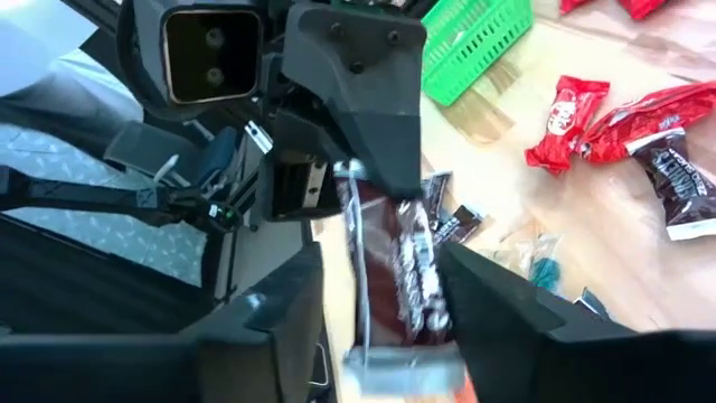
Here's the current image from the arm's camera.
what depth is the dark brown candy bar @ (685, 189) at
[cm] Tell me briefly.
Around 20.4 centimeters.
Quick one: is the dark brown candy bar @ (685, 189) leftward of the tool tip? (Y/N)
N
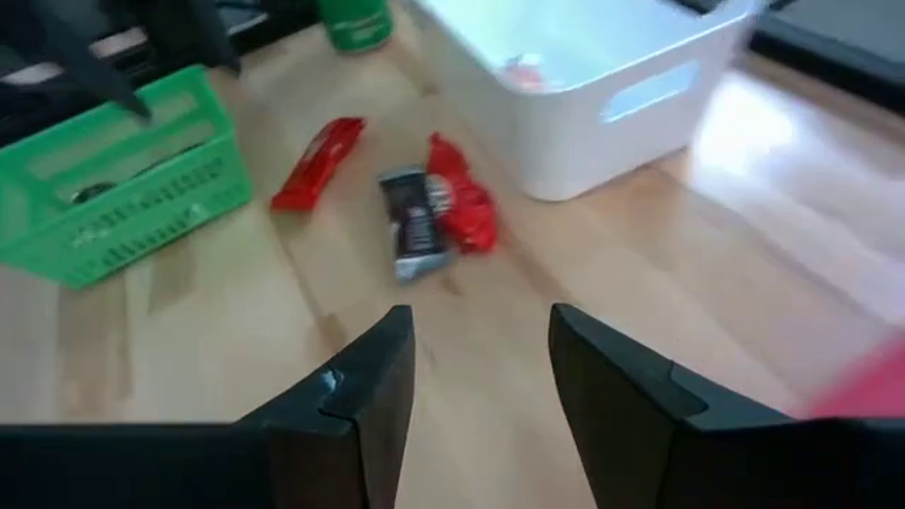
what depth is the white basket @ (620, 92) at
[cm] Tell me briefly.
Around 22.1 centimeters.
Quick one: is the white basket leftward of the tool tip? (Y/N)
N
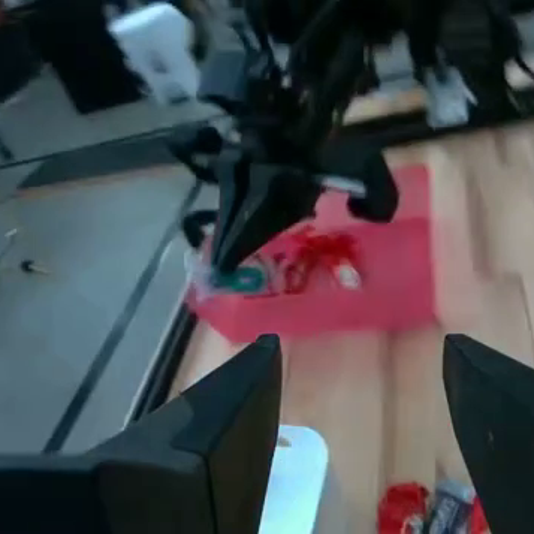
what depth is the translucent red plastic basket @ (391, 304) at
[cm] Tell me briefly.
Around 44.7 centimeters.
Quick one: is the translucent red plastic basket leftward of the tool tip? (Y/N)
N
